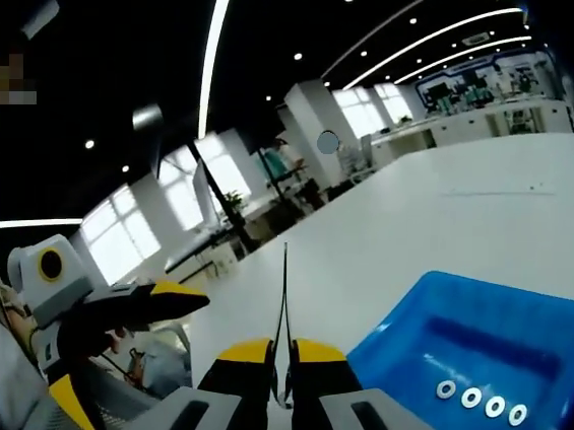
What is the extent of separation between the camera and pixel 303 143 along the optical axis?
15.183 ft

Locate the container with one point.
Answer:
[501, 326]

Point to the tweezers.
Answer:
(285, 290)

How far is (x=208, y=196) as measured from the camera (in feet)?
2.327

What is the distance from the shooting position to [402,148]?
278.8cm

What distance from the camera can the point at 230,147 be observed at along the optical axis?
13.908 feet

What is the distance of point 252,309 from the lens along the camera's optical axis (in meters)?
0.345

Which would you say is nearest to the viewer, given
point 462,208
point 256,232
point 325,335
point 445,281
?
point 445,281

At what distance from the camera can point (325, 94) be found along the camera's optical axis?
12.488 feet

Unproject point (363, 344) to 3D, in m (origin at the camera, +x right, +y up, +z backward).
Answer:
(0.055, -0.090, -0.125)

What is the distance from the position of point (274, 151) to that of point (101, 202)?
393.4cm

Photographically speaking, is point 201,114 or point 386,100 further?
point 386,100

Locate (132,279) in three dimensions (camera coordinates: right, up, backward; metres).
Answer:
(-3.116, -1.227, -3.368)

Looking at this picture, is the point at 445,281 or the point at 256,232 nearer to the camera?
the point at 445,281

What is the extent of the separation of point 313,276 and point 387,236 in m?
0.151

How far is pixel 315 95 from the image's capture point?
3712 millimetres

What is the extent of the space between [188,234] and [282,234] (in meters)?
3.690

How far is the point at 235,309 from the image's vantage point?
1.216ft

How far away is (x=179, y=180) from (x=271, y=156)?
282.0cm
